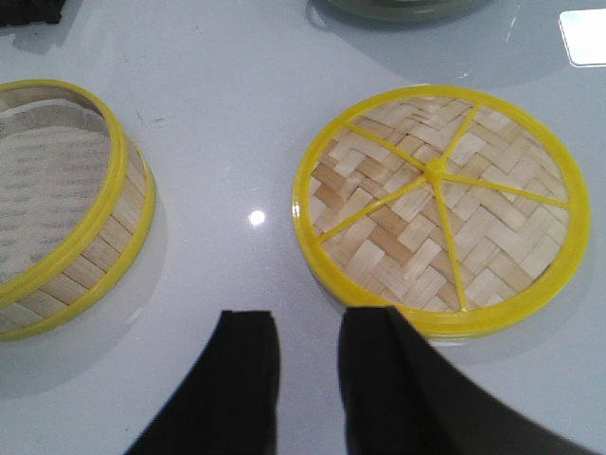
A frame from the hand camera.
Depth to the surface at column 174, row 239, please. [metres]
0.398 metres
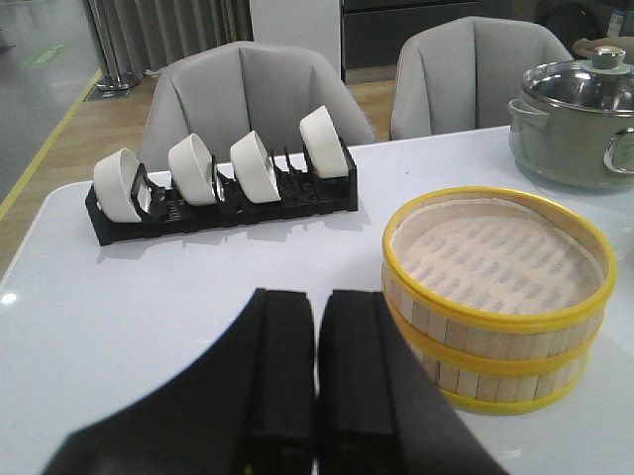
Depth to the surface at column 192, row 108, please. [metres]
1.023 metres
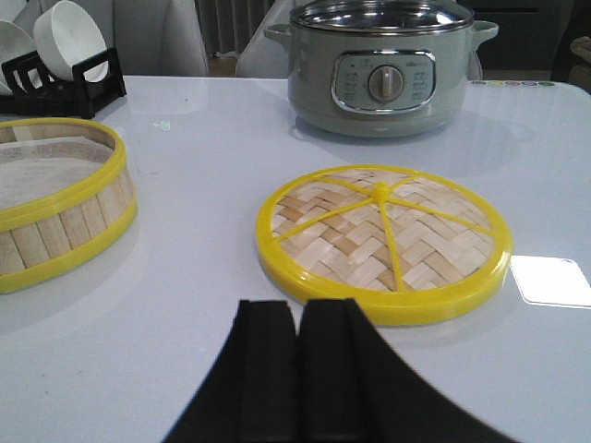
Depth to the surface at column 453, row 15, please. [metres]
0.593 metres
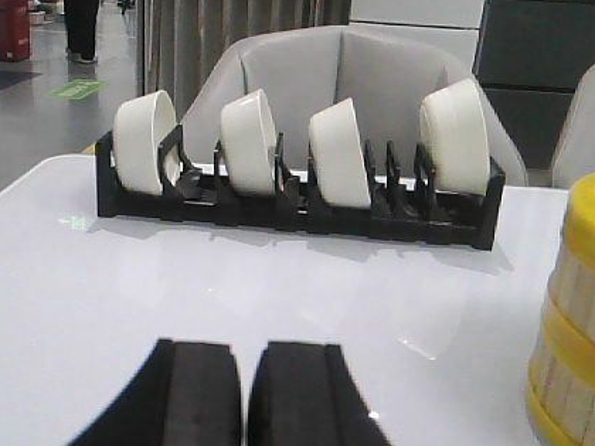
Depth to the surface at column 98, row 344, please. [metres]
0.484 metres
